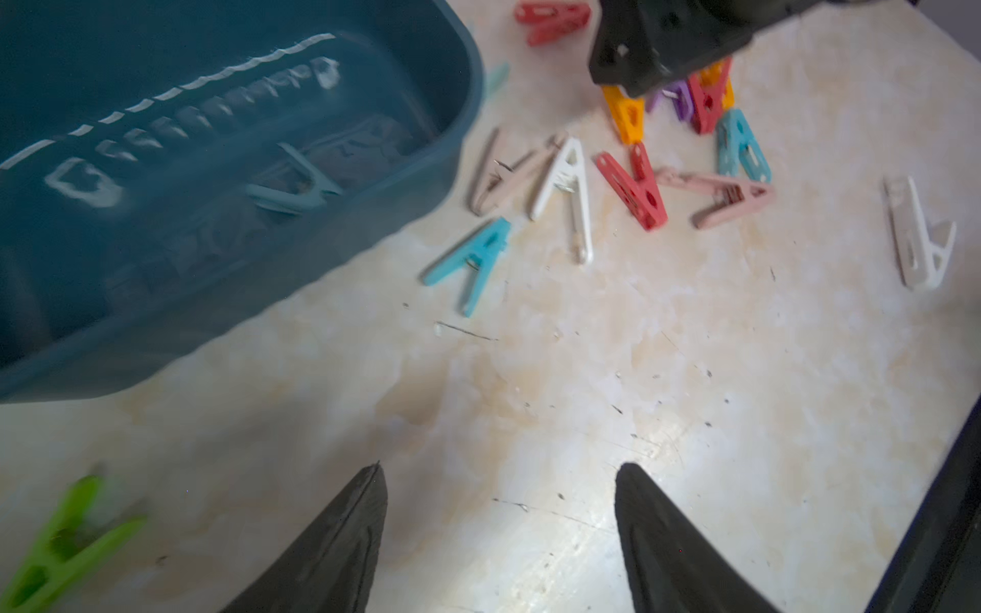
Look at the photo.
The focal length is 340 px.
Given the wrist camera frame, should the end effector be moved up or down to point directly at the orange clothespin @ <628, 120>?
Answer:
up
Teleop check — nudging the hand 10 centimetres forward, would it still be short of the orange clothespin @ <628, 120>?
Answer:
yes
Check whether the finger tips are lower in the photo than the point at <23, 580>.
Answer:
no
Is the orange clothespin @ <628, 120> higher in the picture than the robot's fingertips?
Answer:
yes
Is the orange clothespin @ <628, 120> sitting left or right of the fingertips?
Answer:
right
